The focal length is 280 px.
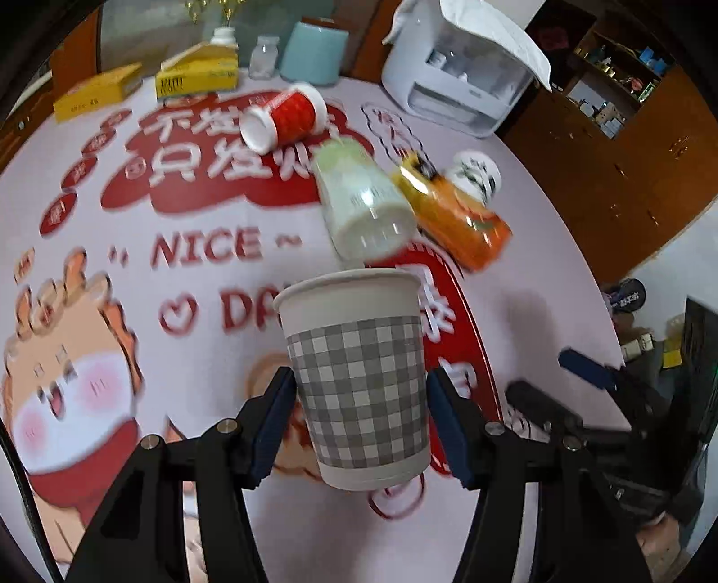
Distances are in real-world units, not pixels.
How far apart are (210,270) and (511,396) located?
222mm

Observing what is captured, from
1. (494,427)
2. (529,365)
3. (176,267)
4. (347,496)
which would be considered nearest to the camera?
(494,427)

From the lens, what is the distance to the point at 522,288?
30.3 centimetres

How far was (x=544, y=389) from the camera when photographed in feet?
0.791

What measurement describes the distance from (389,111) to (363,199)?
369mm

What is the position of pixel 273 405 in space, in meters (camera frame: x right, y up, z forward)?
(-0.029, -0.038, 0.085)

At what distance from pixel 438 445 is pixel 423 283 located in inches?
5.51

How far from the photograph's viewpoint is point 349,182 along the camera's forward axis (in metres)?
0.193

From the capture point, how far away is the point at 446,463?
0.562ft

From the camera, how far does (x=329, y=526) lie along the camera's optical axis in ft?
0.416

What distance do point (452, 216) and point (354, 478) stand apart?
0.217 meters

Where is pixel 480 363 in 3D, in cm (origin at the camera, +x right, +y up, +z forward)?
(10.9, -6.3, 22.6)

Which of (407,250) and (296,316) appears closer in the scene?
(296,316)

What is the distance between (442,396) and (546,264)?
382 mm

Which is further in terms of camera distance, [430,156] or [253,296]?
[430,156]

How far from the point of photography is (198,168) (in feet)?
0.746

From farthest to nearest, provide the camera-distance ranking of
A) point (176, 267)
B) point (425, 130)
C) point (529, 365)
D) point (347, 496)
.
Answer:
1. point (425, 130)
2. point (529, 365)
3. point (176, 267)
4. point (347, 496)

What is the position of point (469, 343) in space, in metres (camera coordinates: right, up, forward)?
(0.099, -0.045, 0.232)

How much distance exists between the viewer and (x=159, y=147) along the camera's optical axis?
22.6cm

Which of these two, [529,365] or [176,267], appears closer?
[176,267]

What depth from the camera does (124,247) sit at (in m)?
0.165

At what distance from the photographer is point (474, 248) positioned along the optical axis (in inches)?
9.25

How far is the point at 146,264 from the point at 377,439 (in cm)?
20.2
